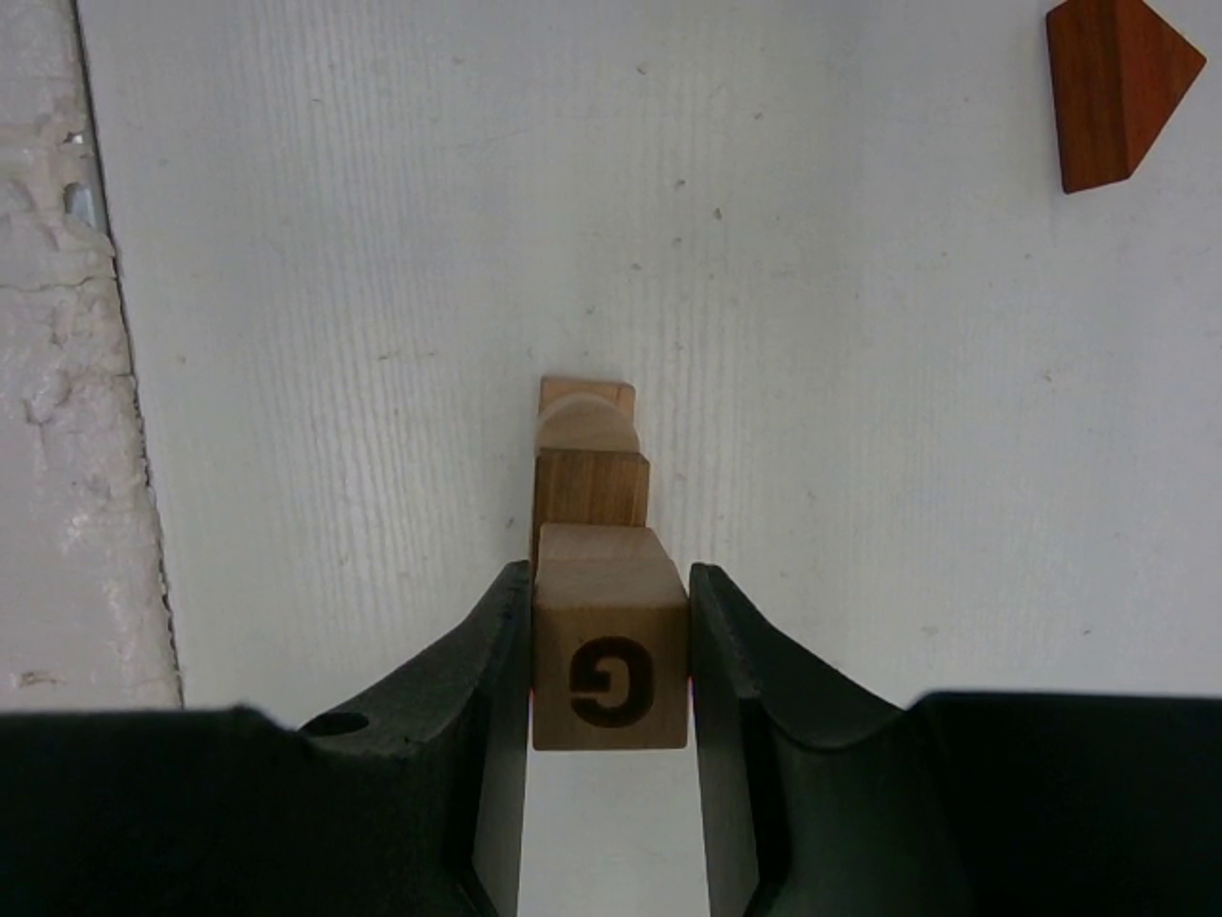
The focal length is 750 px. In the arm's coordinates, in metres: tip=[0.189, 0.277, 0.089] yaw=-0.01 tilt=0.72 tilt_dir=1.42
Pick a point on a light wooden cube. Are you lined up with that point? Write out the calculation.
Light wooden cube: pixel (608, 587)
Where the gripper would land, going straight down: (619, 560)
Error right in the image ≈ -0.003 m
Error up in the image ≈ -0.004 m
Image right, in the arm's axes = (cos(yaw), sin(yaw)) = (cos(-0.01), sin(-0.01)) = (1.000, -0.010)
Image up, in the arm's axes = (-sin(yaw), cos(yaw)) = (0.010, 1.000)
Move = error right × image right + error up × image up = -0.003 × (1.000, -0.010) + (-0.004) × (0.010, 1.000) = (-0.003, -0.004) m
Goal = tip + move = (0.189, 0.277) + (-0.003, -0.004) = (0.186, 0.273) m
Length of the move = √((-0.003)² + (-0.004)²) = 0.005 m
Lined up (within 0.02 m)? 0.005 < 0.02, so yes
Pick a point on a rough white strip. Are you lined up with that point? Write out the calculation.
Rough white strip: pixel (86, 640)
Where the gripper would land, going straight down: (619, 560)
Error right in the image ≈ -0.160 m
Error up in the image ≈ -0.052 m
Image right, in the arm's axes = (cos(yaw), sin(yaw)) = (cos(-0.01), sin(-0.01)) = (1.000, -0.010)
Image up, in the arm's axes = (-sin(yaw), cos(yaw)) = (0.010, 1.000)
Move = error right × image right + error up × image up = -0.160 × (1.000, -0.010) + (-0.052) × (0.010, 1.000) = (-0.161, -0.050) m
Goal = tip + move = (0.189, 0.277) + (-0.161, -0.050) = (0.028, 0.227) m
Length of the move = √((-0.161)² + (-0.050)²) = 0.169 m
Lined up (within 0.02 m)? 0.169 ≥ 0.02, so no
